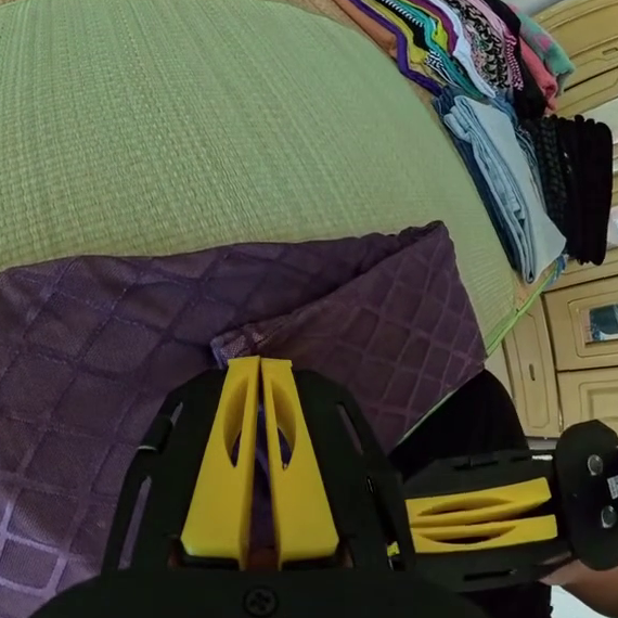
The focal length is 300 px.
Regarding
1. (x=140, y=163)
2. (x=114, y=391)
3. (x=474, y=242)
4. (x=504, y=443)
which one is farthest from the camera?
(x=474, y=242)

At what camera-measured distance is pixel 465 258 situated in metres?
0.597

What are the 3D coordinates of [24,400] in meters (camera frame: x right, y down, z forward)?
(-0.197, 0.054, 0.144)

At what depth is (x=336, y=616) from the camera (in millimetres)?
36

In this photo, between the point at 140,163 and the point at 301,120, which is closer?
the point at 140,163

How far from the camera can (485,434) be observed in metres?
0.418

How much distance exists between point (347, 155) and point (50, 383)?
497 millimetres

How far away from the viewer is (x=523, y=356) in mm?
1776

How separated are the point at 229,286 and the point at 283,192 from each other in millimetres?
178

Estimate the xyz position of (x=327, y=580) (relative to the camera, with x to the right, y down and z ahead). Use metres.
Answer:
(0.006, 0.050, 0.043)

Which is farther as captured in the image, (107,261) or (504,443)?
(504,443)

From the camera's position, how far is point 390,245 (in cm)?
38.8

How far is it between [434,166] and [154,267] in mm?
658

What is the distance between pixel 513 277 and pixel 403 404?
0.644 meters

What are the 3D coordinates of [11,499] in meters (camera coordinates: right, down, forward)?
(-0.207, 0.122, 0.114)

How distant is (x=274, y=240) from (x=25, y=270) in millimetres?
252

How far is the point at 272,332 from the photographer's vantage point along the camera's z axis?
263 millimetres

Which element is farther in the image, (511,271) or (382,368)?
(511,271)

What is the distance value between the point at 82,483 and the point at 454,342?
44.7 cm

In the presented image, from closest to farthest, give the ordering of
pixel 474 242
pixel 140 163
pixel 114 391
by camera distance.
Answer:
pixel 114 391, pixel 140 163, pixel 474 242

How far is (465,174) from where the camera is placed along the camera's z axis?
2.492 ft

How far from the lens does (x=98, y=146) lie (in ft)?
0.871

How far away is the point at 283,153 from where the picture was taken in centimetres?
39.9
